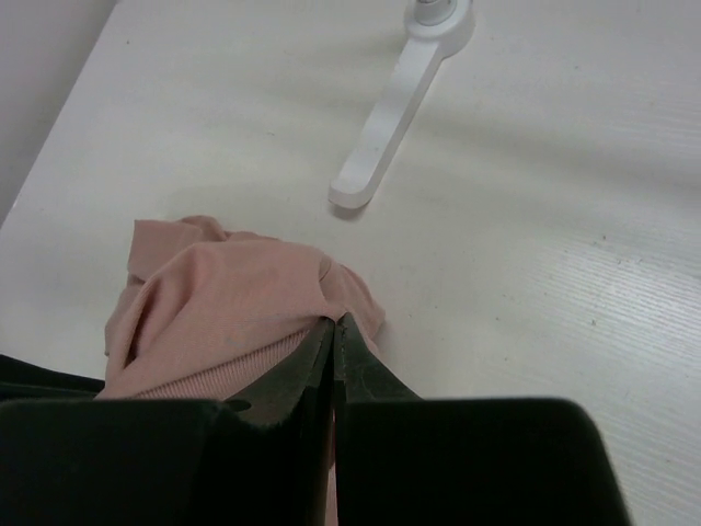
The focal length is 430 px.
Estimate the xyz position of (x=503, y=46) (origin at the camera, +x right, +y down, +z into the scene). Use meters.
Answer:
(0.125, -0.183, 0.357)

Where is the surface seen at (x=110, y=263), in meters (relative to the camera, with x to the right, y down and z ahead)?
(-0.279, -0.003, 0.495)

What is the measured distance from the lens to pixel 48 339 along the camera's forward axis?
50.8 cm

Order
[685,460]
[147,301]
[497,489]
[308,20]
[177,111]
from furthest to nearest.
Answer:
1. [177,111]
2. [308,20]
3. [685,460]
4. [147,301]
5. [497,489]

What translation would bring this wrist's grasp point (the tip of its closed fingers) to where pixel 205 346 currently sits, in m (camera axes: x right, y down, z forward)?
(-0.044, 0.008, -0.005)

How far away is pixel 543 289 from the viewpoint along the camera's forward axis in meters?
0.30

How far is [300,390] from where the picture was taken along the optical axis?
0.08 meters

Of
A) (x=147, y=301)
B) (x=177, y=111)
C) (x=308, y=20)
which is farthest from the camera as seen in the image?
(x=177, y=111)

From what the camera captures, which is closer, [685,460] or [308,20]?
[685,460]

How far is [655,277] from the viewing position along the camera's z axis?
272 millimetres

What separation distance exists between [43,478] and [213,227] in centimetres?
40.5

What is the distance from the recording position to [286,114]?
437 mm

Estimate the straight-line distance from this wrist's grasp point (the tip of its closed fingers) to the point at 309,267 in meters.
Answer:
0.03

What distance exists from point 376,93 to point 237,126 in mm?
160

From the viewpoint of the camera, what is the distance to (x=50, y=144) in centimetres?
61.7

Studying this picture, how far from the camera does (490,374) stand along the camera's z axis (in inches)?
11.72

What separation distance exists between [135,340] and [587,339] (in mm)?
263

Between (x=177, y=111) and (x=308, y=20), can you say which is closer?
(x=308, y=20)

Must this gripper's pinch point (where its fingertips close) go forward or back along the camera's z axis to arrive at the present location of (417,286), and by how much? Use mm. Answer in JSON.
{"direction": "forward", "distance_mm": 186}

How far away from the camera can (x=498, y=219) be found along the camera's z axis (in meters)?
0.32

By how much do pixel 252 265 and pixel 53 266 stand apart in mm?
509

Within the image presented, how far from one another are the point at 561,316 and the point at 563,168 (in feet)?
0.35

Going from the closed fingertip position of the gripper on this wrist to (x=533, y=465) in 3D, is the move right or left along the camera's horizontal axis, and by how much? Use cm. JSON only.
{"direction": "right", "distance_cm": 1.8}

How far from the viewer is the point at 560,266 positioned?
0.974ft

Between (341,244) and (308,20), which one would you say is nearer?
(341,244)

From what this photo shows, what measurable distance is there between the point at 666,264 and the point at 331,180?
0.858 feet

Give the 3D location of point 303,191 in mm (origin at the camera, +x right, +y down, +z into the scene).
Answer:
(-45, -70, 403)
